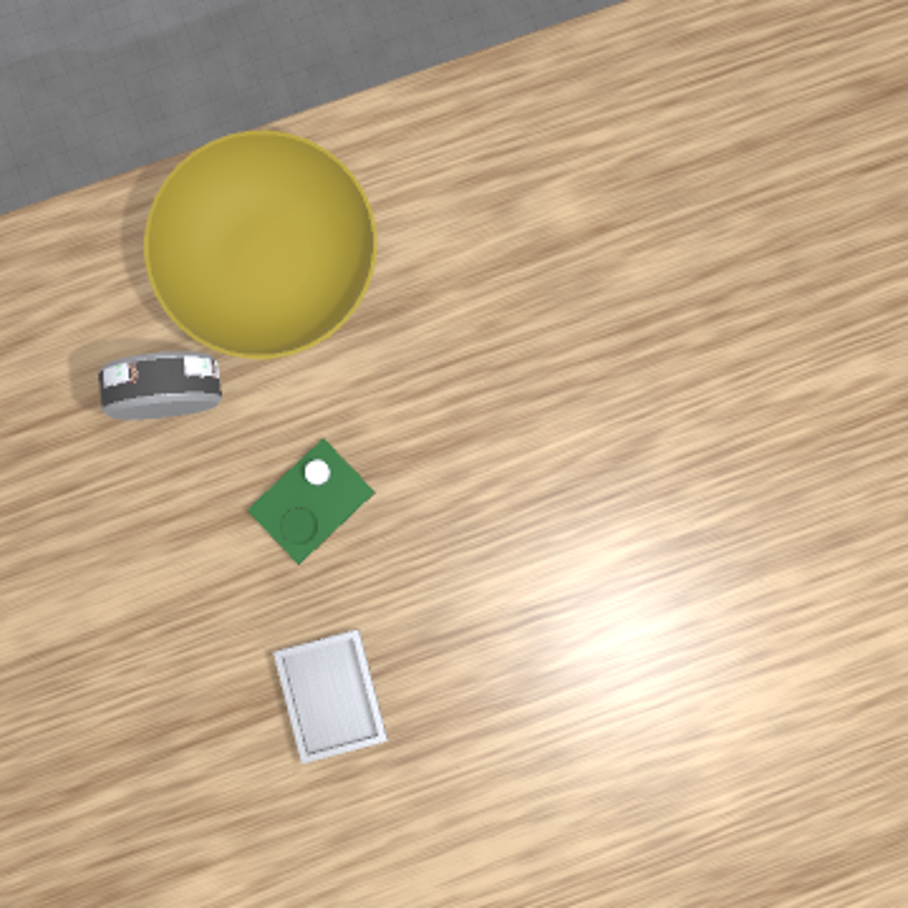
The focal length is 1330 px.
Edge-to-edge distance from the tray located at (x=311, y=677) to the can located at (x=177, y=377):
7 inches
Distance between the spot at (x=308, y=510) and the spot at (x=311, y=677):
5 inches
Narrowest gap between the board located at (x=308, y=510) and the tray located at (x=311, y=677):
2 inches
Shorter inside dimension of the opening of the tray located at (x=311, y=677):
2 inches
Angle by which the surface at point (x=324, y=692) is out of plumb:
90°
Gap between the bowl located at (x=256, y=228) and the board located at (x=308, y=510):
3 inches
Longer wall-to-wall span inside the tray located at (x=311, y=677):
3 inches
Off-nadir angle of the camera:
5°
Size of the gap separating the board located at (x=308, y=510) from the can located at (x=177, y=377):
3 inches
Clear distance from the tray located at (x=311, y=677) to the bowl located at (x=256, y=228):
8 inches
